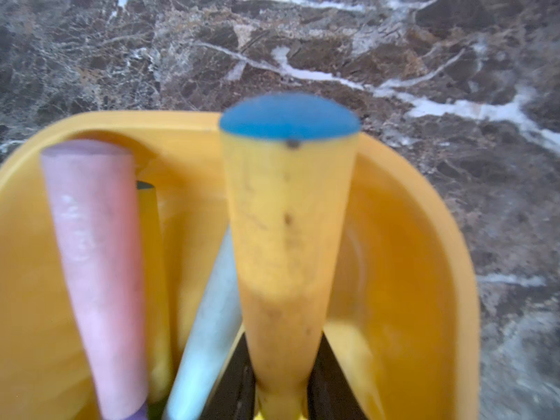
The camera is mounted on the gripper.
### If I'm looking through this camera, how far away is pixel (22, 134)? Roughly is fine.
About 161 mm

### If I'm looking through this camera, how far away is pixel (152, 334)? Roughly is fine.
About 111 mm

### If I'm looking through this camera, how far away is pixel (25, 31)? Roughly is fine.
About 169 mm

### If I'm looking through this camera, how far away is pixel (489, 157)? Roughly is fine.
About 126 mm

